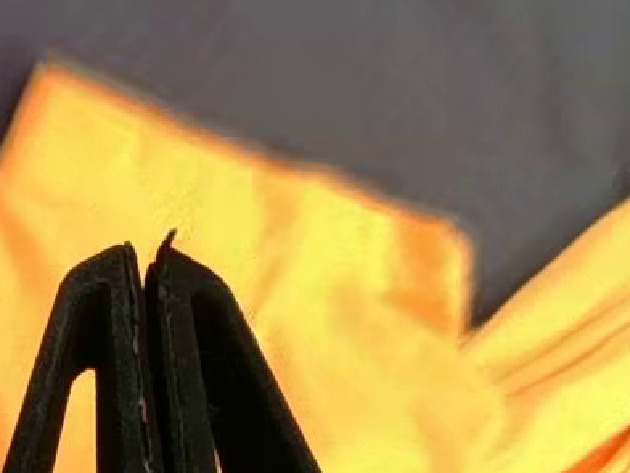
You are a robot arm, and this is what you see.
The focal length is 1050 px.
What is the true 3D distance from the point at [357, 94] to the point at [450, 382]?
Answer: 3 inches.
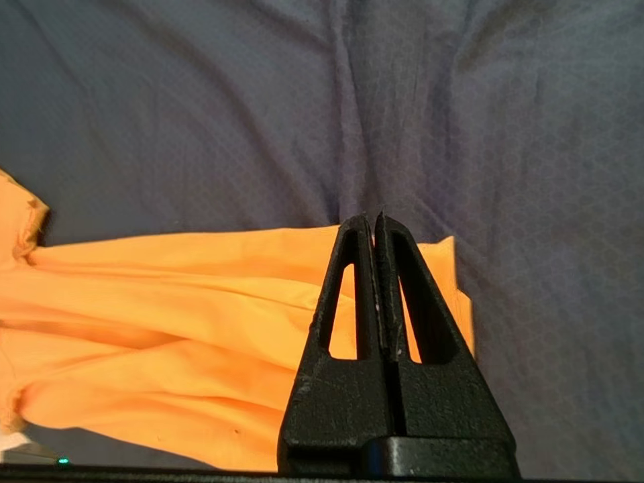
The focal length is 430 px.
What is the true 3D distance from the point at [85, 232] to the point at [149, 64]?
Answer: 7 inches.
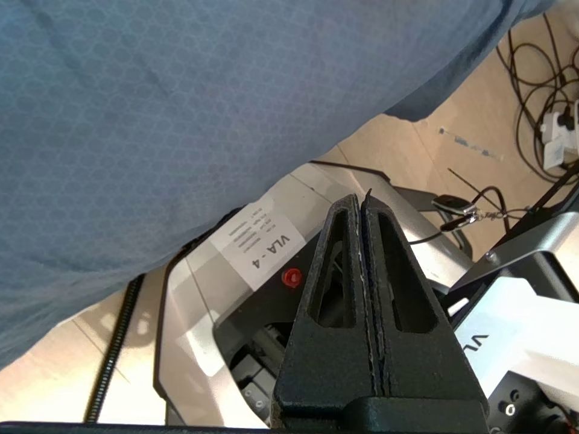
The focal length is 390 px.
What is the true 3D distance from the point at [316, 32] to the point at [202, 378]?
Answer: 18 inches.
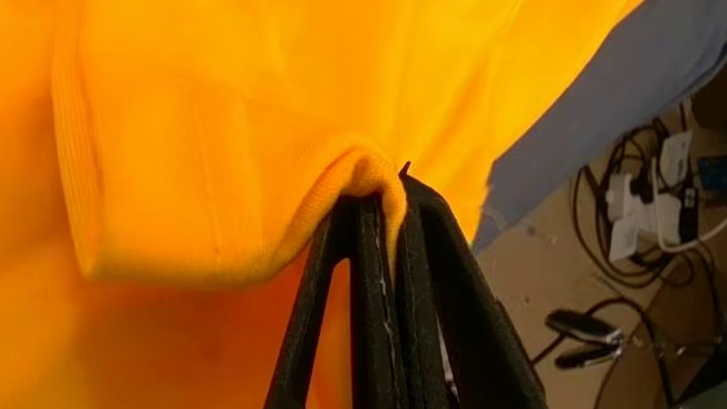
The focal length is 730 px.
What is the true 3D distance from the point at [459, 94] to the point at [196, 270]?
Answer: 4 inches.
